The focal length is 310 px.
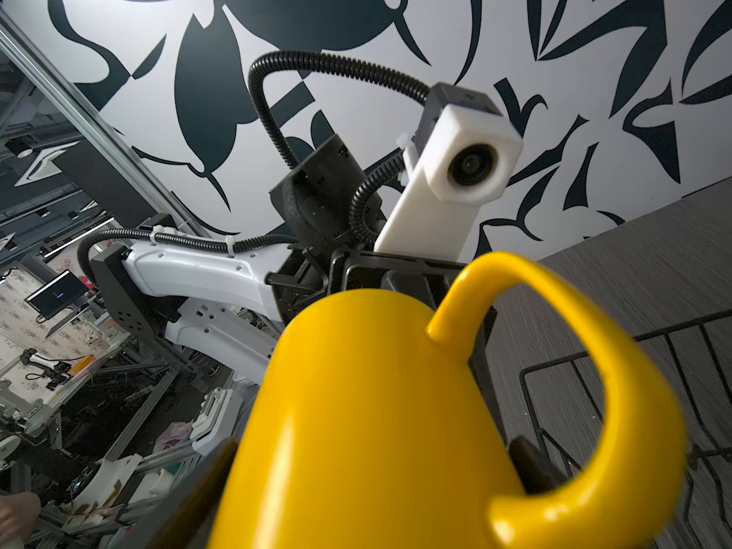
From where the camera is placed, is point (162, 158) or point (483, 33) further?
point (162, 158)

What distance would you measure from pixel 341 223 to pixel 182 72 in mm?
541

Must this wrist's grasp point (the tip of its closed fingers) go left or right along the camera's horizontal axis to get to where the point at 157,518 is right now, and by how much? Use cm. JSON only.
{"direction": "left", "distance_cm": 4.8}

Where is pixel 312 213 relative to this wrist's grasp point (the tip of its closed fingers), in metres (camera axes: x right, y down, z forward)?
(-0.034, -0.086, 0.095)

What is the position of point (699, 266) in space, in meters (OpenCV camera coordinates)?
(0.443, -0.010, 0.394)

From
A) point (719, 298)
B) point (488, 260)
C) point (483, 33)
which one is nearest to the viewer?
point (488, 260)

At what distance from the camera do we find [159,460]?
794 mm

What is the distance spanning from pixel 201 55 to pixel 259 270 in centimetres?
45.7

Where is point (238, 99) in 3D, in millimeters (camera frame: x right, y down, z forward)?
(-223, -288, 547)

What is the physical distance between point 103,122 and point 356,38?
0.499m

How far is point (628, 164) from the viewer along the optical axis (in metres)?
0.531

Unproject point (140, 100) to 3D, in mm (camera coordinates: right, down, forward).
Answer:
(-405, -294, 568)

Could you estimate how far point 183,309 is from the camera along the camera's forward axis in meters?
0.369

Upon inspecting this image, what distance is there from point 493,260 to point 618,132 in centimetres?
62.1

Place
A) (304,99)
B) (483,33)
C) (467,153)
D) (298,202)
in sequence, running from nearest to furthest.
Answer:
(467,153) < (298,202) < (483,33) < (304,99)

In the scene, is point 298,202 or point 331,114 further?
point 331,114

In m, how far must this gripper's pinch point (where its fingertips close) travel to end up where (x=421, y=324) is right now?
0.040

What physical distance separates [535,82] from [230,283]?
53.4 cm

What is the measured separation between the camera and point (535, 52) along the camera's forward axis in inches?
18.35

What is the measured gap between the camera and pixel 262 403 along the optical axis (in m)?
0.082

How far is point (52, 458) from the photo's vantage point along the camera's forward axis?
29.38 inches

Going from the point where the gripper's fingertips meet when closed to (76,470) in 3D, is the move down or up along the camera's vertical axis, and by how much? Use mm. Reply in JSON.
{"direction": "down", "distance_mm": 405}

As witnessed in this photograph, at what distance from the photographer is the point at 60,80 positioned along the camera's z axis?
56.6 cm

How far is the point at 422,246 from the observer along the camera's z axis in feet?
0.552

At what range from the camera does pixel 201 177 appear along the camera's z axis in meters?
0.632

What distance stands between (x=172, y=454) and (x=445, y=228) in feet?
3.045
